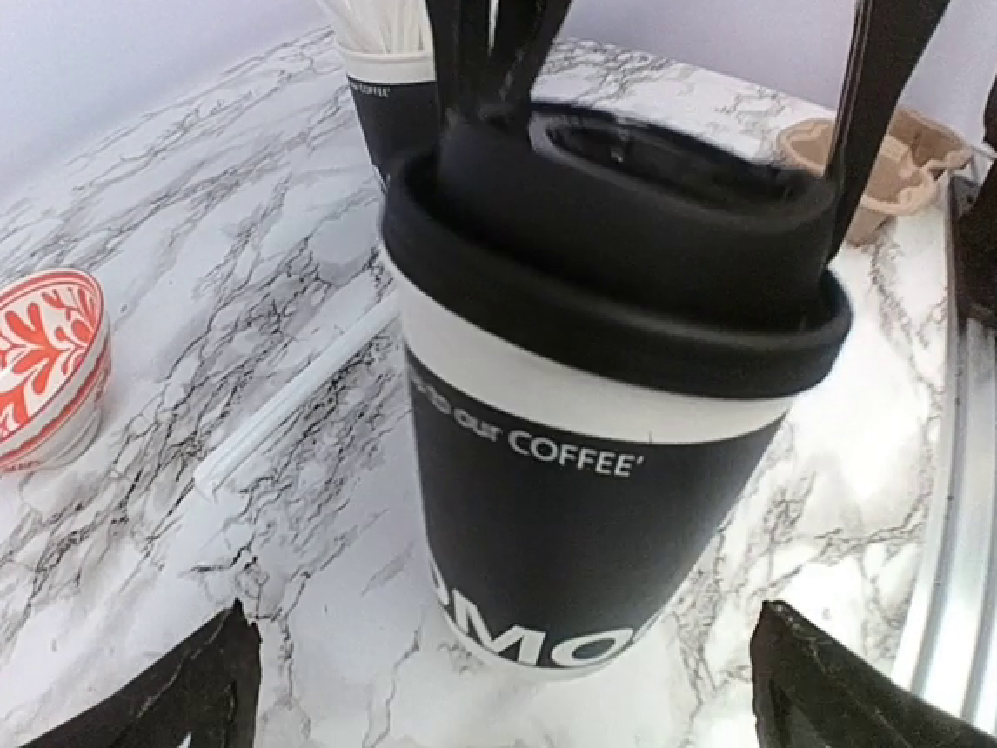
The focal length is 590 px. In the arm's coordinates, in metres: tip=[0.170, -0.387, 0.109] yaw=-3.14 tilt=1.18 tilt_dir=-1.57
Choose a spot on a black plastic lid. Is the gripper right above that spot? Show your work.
Black plastic lid: at (623, 340)
Going straight down, the gripper lands at: (505, 713)
Gap right in the picture: about 0.015 m
Gap up in the picture: about 0.023 m
Picture right, in the arm's axes = (cos(yaw), sin(yaw)) = (cos(-3.14), sin(-3.14)) = (-1.000, -0.002)
Picture up, in the arm's axes = (-sin(yaw), cos(yaw)) = (0.002, -1.000)
Move = gap right * picture right + gap up * picture up = 0.015 * (-1.000, -0.002) + 0.023 * (0.002, -1.000) = (-0.015, -0.023) m
Target = tip + move = (0.170, -0.387) + (-0.015, -0.023) = (0.155, -0.410) m
Distance to move = sqrt((-0.015)^2 + (-0.023)^2) = 0.027 m
Lined up (within 0.02 m)? 0.027 >= 0.02, so no
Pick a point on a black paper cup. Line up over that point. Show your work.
Black paper cup: at (392, 86)
Going straight down, the gripper lands at: (505, 713)
Gap right in the picture: about -0.054 m
Gap up in the picture: about 0.257 m
Picture right, in the arm's axes = (cos(yaw), sin(yaw)) = (cos(-3.14), sin(-3.14)) = (-1.000, -0.002)
Picture up, in the arm's axes = (-sin(yaw), cos(yaw)) = (0.002, -1.000)
Move = gap right * picture right + gap up * picture up = -0.054 * (-1.000, -0.002) + 0.257 * (0.002, -1.000) = (0.055, -0.257) m
Target = tip + move = (0.170, -0.387) + (0.055, -0.257) = (0.225, -0.644) m
Distance to move = sqrt(0.055^2 + (-0.257)^2) = 0.263 m
Already lined up (within 0.02 m)? 0.263 >= 0.02, so no
